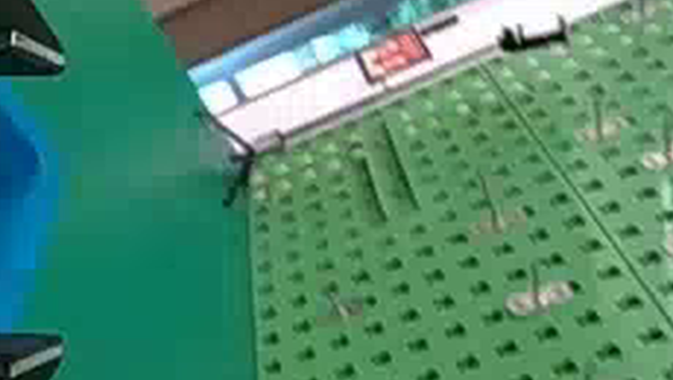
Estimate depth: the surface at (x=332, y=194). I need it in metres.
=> Approximately 1.088 metres.
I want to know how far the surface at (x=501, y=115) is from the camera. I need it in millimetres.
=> 1065 millimetres, roughly.
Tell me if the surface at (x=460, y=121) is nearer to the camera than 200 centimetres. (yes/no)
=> yes
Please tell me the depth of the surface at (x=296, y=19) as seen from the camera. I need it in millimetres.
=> 2963 millimetres or so.
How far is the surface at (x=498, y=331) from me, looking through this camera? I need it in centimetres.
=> 76.3 centimetres from the camera.
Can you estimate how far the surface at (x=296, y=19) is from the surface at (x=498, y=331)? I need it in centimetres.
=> Approximately 243.4 centimetres.
